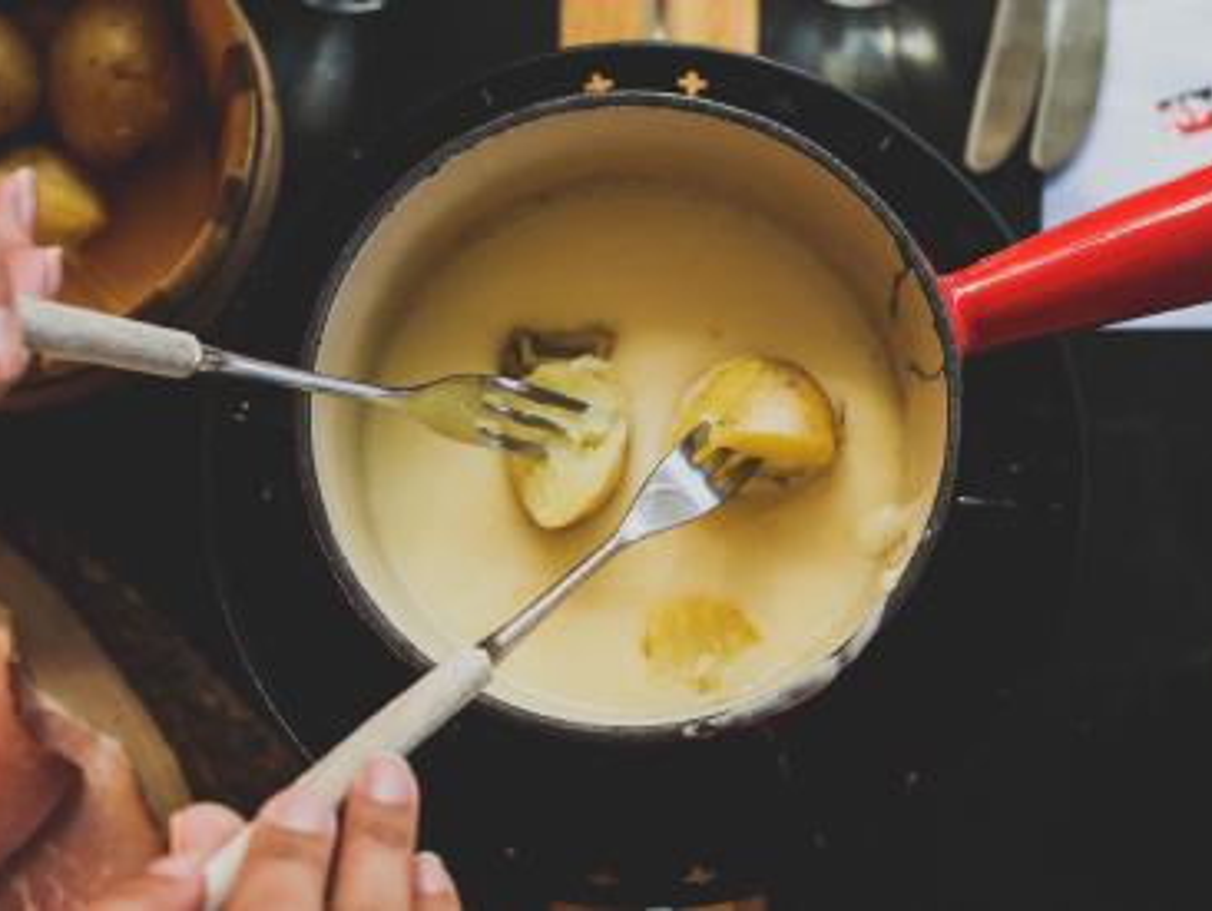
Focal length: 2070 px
Planning a pinch grasp: is the melted cheese narrower than the 10 centimetres finger gap? Yes or no?
=> No
From the melted cheese at (660, 352), how far is the fondue pot at (846, 233) (cm)?
=> 7.0
From the camera's point of view, which is nearer: the fondue pot at (846, 233) or the fondue fork at (104, 332)?
=> fondue fork
